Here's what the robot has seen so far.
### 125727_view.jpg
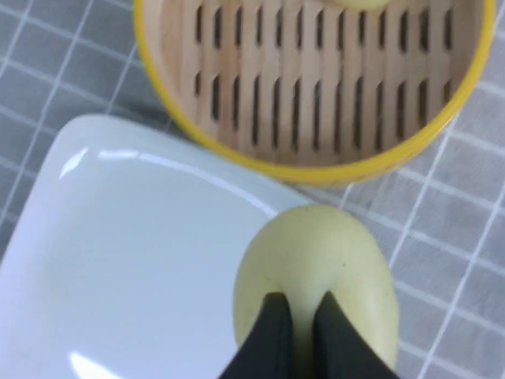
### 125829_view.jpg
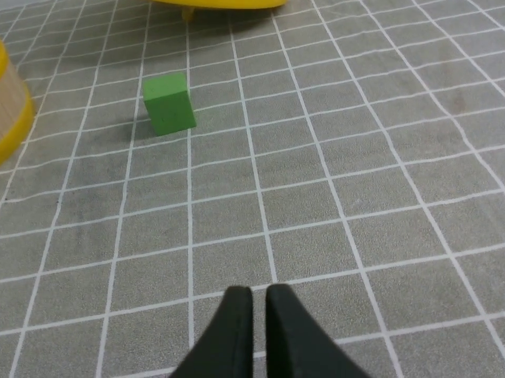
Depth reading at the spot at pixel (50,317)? The camera is 0.275 metres from the spot at pixel (50,317).
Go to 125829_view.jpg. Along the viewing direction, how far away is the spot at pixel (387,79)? Roughly 0.408 metres from the viewpoint.
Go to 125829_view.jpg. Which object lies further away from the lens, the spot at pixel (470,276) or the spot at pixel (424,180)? The spot at pixel (424,180), it's more distant.
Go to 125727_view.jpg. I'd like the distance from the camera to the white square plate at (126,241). Estimated at 0.382 metres.
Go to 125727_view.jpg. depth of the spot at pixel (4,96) Roughly 0.413 metres from the viewpoint.
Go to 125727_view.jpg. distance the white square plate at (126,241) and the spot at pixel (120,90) About 0.117 metres, straight-line.
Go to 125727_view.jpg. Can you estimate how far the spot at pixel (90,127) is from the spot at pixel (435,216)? It comes to 0.260 metres.
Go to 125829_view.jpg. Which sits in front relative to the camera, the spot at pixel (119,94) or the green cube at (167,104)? The green cube at (167,104) is closer to the camera.
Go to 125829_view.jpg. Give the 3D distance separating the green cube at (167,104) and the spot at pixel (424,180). ~0.200 metres
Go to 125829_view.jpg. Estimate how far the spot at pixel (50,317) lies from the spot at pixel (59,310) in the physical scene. Straight line: 0.007 metres.
